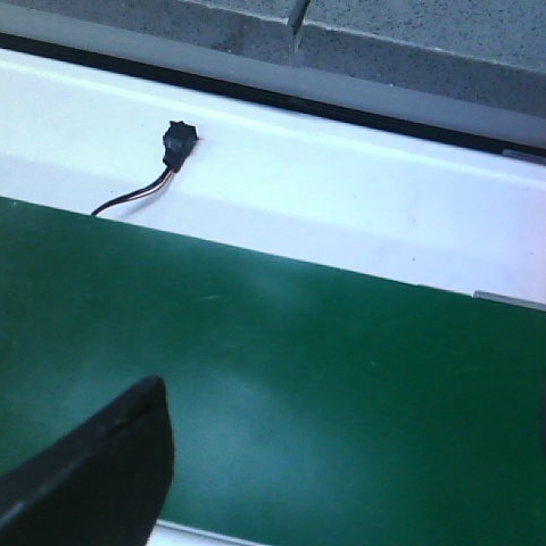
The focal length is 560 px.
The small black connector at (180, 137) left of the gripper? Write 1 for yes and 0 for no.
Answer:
1
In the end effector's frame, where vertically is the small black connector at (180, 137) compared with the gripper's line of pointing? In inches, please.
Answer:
up 0.3in
